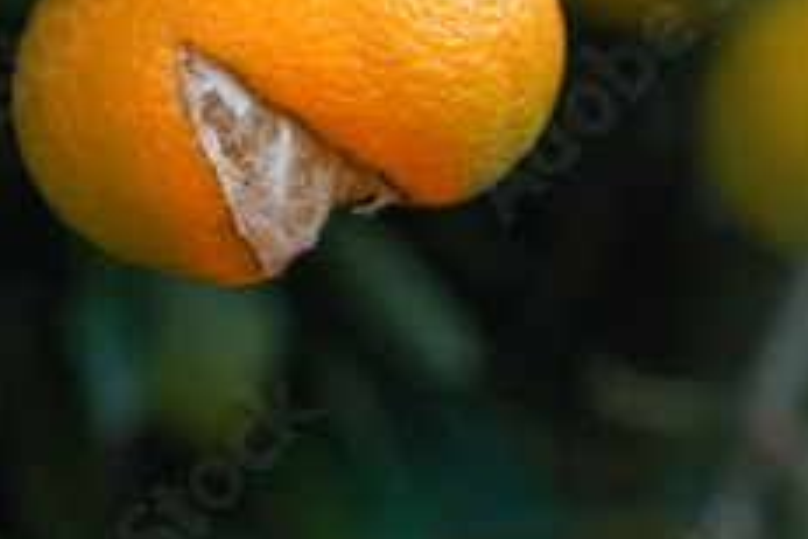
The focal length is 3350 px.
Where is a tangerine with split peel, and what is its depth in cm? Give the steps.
Position in the image: (281, 64)
Edges: (15, 134), (554, 1)
Size in the image = √((554 − 15)² + (134 − 1)²) = 555 px
True size ≈ 5.5 cm
Depth = focal length × true size / size in the image = 3350 × 5.5 / 555 = 33.2 cm
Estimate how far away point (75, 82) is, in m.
0.34
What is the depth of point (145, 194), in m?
0.33
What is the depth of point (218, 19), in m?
0.33
